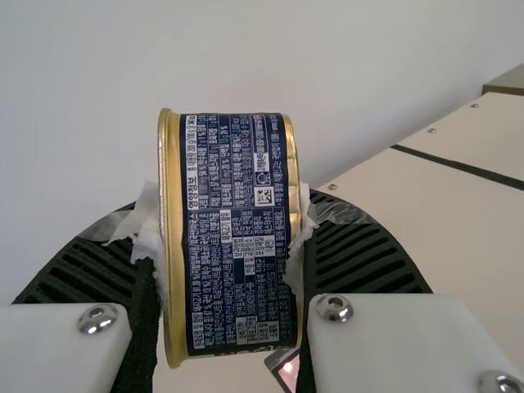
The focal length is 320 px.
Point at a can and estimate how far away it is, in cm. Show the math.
Position in the image: (228, 167)
Endpoints: (227, 114), (235, 352)
Span in the image = sqrt((235 - 227)**2 + (352 - 114)**2) = 238 px
True span ~ 7.7 cm
Distance = focal length * true span / span in the image = 320 * 7.7 / 238 = 10.4 cm
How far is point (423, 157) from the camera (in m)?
0.56
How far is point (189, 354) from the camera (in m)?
0.10
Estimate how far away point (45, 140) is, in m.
0.38
